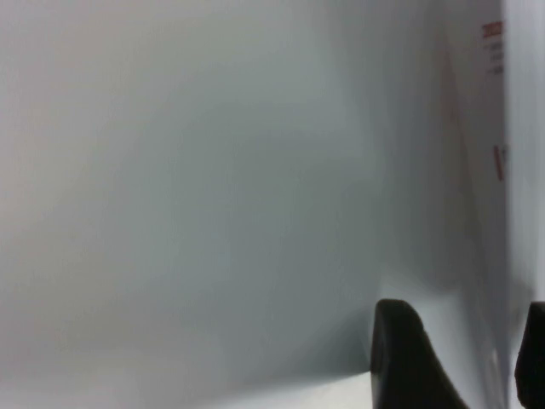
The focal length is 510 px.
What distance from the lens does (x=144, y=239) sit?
0.127 metres

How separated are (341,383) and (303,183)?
0.056m

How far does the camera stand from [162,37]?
0.120 metres

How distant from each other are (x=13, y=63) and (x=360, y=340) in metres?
0.108

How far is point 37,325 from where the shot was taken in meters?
0.114

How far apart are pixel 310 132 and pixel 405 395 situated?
75 millimetres

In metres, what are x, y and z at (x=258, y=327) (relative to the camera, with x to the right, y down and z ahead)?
(-0.003, 0.030, 0.132)

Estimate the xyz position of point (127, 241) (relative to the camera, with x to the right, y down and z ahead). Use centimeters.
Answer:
(-3.5, 0.7, 12.6)

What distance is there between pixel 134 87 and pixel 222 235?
0.135ft

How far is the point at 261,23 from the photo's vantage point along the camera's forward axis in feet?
0.405

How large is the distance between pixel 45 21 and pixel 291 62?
5.7 centimetres

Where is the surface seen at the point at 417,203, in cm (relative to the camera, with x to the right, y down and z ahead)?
(4.2, -0.2, 14.5)

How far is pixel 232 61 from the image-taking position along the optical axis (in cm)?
12.3

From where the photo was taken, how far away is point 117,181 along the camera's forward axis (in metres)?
0.124

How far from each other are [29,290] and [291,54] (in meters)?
0.082

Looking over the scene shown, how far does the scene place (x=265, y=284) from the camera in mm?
132

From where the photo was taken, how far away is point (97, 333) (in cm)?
12.2

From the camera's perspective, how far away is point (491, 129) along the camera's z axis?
0.149 m
